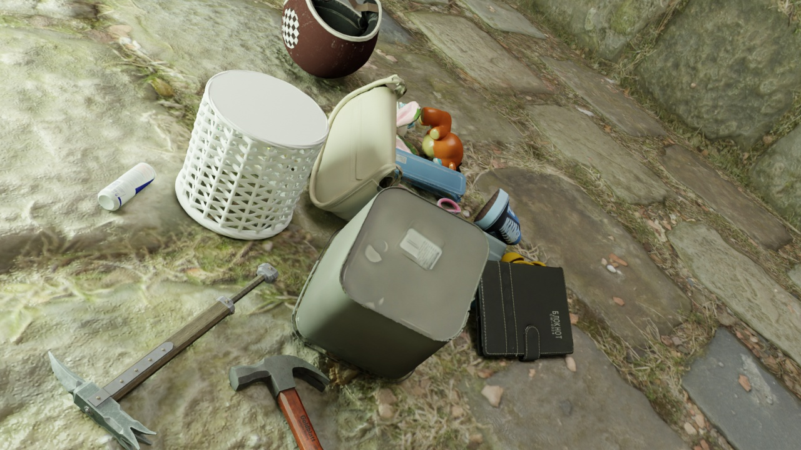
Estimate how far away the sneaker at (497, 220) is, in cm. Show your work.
Edges: (481, 209), (521, 240)
Actual span across the line of sight ≈ 9.8 cm
Apparent span = √((521 − 481)² + (240 − 209)²) = 51 px
Focal length ≈ 570 px
Distance from the camera = focal length × actual span / apparent span = 570 × 9.8 / 51 = 109.5 cm
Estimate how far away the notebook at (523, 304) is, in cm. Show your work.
Edges: (523, 263), (523, 361)
Actual span across the line of sight ≈ 16.9 cm
Apparent span = 361 − 263 = 98 px
Distance from the camera = focal length × actual span / apparent span = 570 × 16.9 / 98 = 98.3 cm
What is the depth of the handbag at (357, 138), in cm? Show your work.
Edges: (392, 75), (348, 221)
Actual span across the line of sight ≈ 26.9 cm
Apparent span = √((392 − 348)² + (221 − 75)²) = 152 px
Distance from the camera = focal length × actual span / apparent span = 570 × 26.9 / 152 = 100.9 cm
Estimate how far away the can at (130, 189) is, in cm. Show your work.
Edges: (100, 205), (152, 167)
Actual span across the line of sight ≈ 9.4 cm
Apparent span = √((152 − 100)² + (205 − 167)²) = 64 px
Distance from the camera = focal length × actual span / apparent span = 570 × 9.4 / 64 = 83.7 cm
